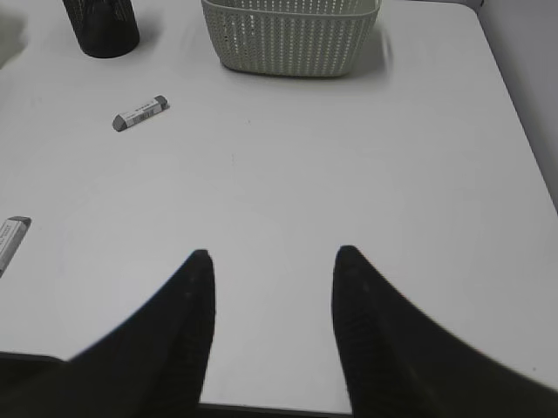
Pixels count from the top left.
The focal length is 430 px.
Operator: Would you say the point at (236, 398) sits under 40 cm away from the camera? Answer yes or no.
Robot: Yes
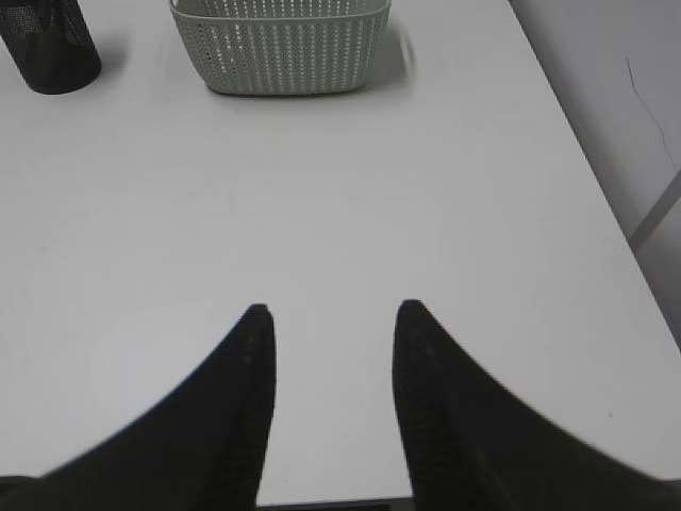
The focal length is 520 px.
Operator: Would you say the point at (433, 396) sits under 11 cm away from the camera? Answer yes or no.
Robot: Yes
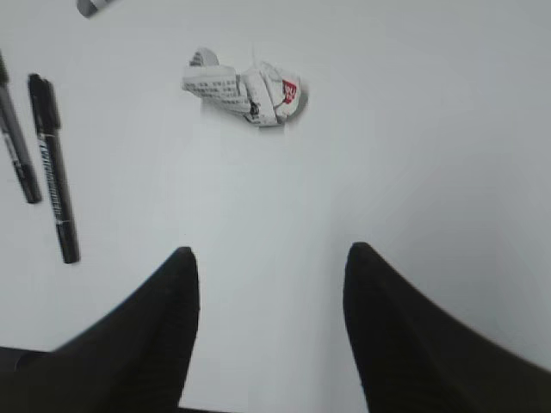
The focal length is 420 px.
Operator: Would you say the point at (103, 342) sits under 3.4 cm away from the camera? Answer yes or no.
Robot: No
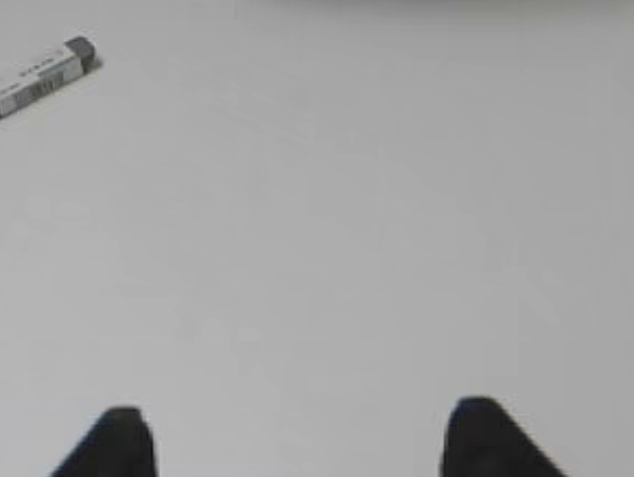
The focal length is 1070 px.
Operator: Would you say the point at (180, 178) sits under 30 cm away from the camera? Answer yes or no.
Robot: No
